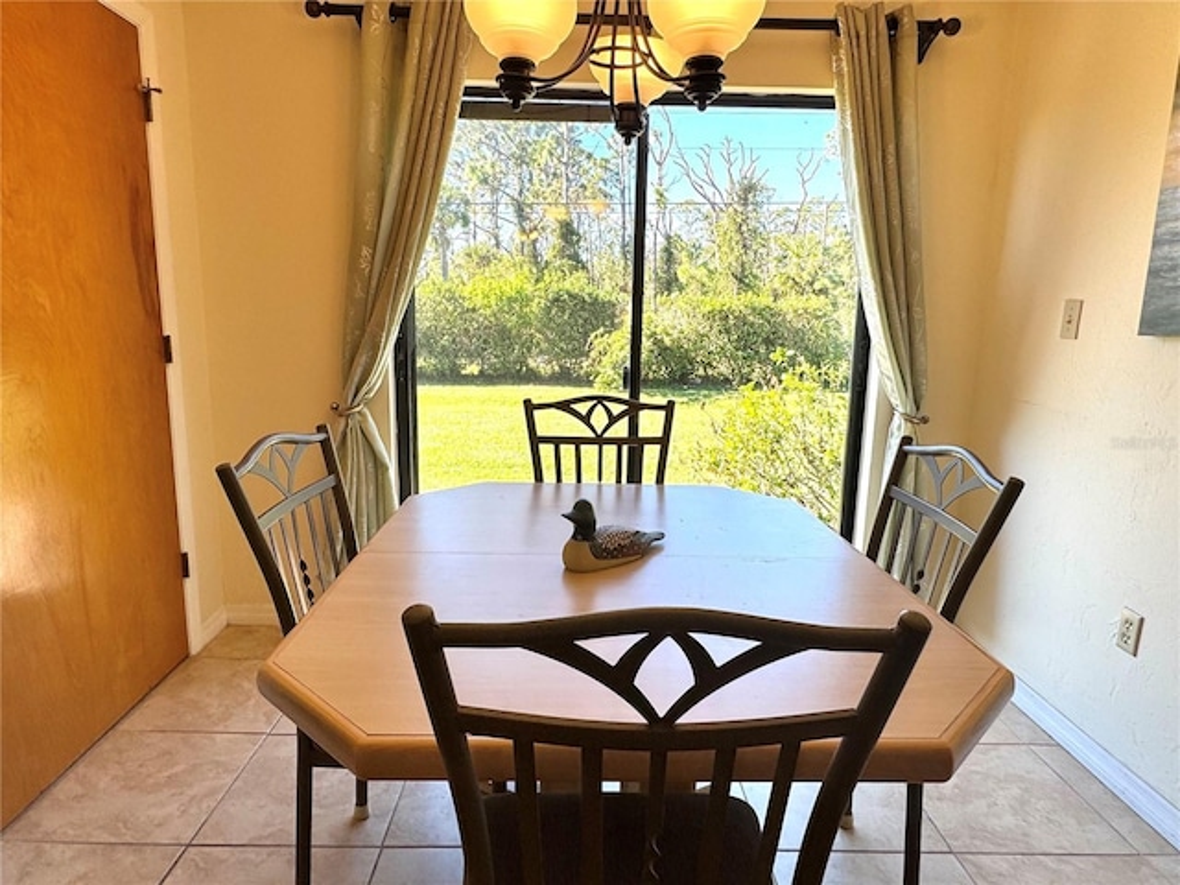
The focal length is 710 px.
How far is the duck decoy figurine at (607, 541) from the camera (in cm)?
140.3
